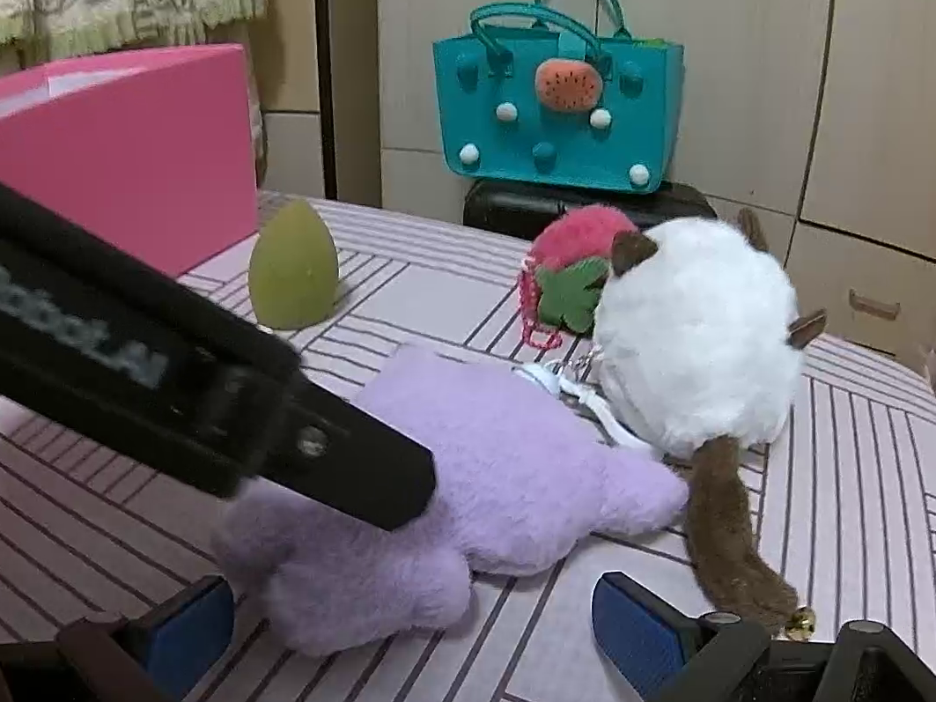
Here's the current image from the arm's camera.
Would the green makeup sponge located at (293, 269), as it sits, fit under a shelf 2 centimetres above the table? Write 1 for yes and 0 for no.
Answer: 0
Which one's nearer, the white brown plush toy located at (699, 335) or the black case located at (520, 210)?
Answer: the white brown plush toy
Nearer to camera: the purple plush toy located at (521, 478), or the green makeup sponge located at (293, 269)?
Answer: The purple plush toy is nearer.
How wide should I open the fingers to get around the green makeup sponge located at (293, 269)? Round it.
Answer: I'd estimate 4 centimetres.
